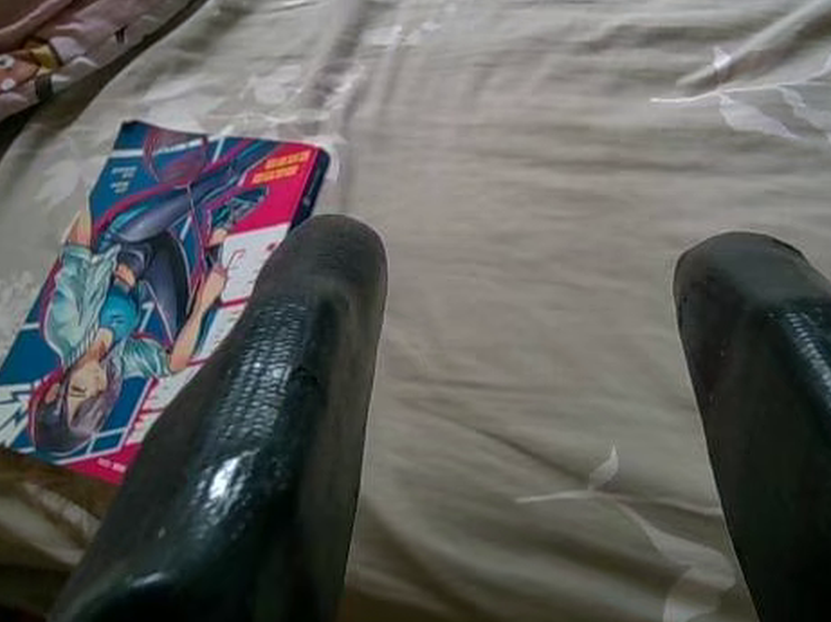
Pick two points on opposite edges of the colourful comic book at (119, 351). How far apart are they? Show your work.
Actual span ≈ 20.8 cm
Opposite edges: (59, 466), (232, 138)
Apparent span = √((232 - 59)² + (466 - 138)²) = 371 px
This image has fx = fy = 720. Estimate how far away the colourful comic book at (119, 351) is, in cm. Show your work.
Depth = focal length × actual span / apparent span = 720 × 20.8 / 371 = 40.4 cm
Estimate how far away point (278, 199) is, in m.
0.42
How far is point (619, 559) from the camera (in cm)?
31.5
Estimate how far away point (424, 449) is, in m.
0.35
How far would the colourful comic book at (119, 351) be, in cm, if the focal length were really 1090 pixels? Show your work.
Depth = focal length × actual span / apparent span = 1090 × 20.8 / 371 = 61.1 cm
